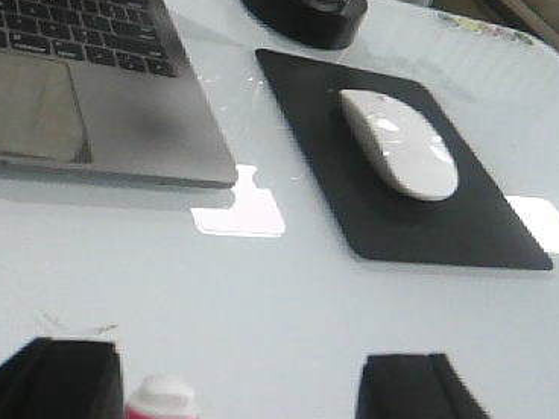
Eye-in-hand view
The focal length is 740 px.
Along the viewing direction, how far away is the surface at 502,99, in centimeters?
roughly 69.6 cm

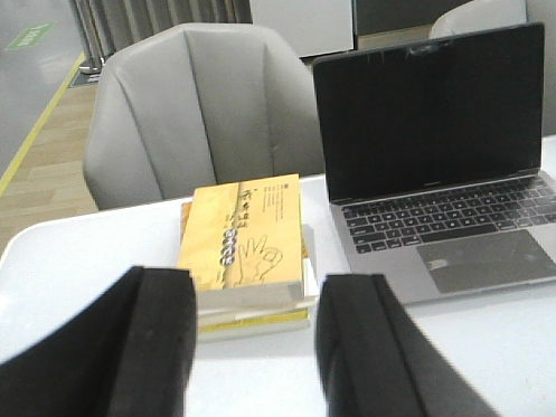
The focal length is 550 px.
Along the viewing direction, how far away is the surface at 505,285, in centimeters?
roughly 61.8 cm

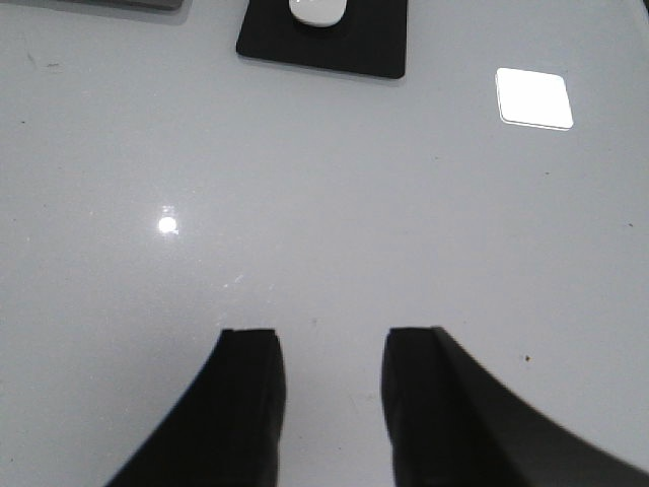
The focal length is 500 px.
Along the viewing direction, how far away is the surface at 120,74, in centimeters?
roughly 45.3 cm

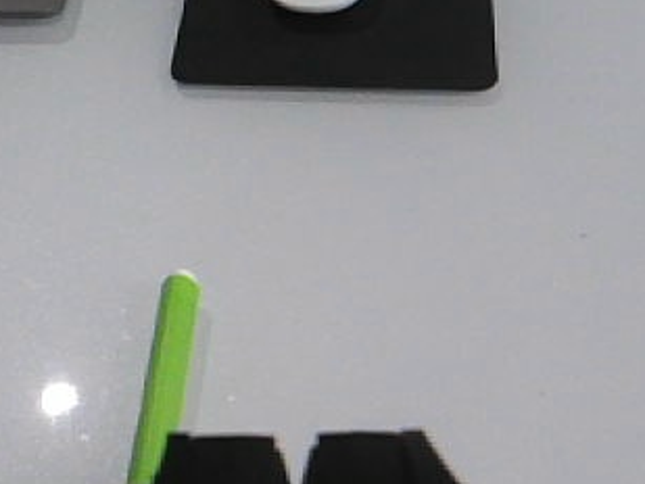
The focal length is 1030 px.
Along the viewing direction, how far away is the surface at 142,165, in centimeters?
roughly 47.9 cm

